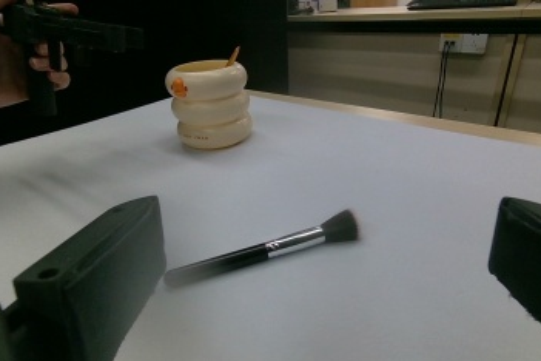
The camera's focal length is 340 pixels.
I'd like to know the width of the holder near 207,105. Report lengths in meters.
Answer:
about 0.095 meters
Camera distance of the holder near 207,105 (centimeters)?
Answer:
about 40.4 centimeters
